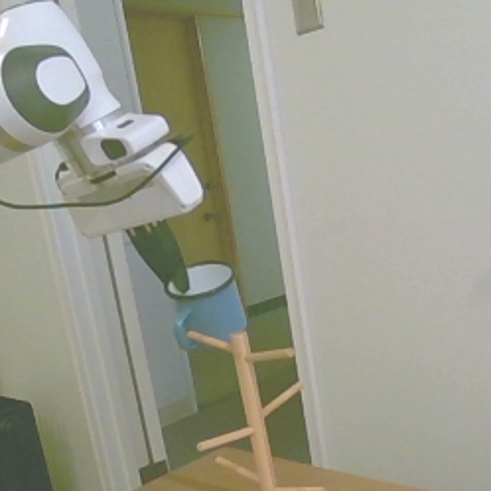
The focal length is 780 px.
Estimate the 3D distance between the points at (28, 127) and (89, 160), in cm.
10.5
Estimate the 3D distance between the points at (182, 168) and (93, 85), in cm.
12.7
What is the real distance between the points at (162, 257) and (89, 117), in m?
0.18
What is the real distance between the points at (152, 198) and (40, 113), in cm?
15.7
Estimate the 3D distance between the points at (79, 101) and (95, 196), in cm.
15.2
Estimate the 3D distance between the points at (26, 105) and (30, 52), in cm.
5.5
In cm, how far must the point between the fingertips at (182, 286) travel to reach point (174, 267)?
3.4
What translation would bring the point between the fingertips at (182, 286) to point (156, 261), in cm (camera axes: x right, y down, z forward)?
-2.6, -2.9, -2.5
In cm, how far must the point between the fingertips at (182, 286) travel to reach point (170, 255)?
4.9
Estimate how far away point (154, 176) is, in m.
0.85
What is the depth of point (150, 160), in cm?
83.6
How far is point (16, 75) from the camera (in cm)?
73.6
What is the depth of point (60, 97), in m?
0.77
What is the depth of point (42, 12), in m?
0.80
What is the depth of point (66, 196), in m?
0.95
